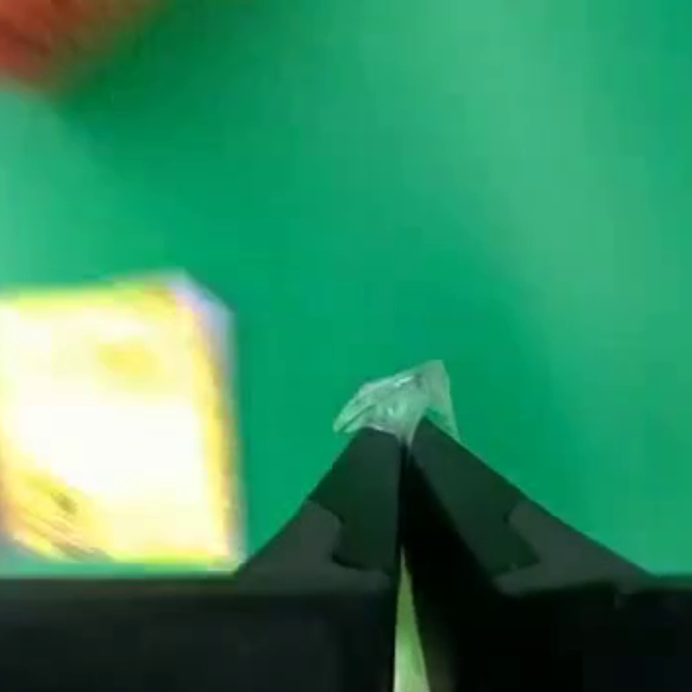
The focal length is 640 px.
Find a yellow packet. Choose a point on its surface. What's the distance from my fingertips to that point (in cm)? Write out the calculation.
Where the fingertips would meet: pixel (391, 456), depth ≈ 10.9 cm
Yellow packet: pixel (108, 429), depth ≈ 18.5 cm
Ahead = object depth - fingertip depth = 18.5 - 10.9 = 7.6 cm
Right of the fingertips ≈ -7.5 cm
Down from the fingertips ≈ 0.5 cm
Straight-line distance = √(ahead² + right² + down²) = √(7.6² + (-7.5)² + 0.5²) = 10.7 cm
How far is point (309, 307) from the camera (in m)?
0.182
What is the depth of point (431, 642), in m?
0.084
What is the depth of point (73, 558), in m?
0.193
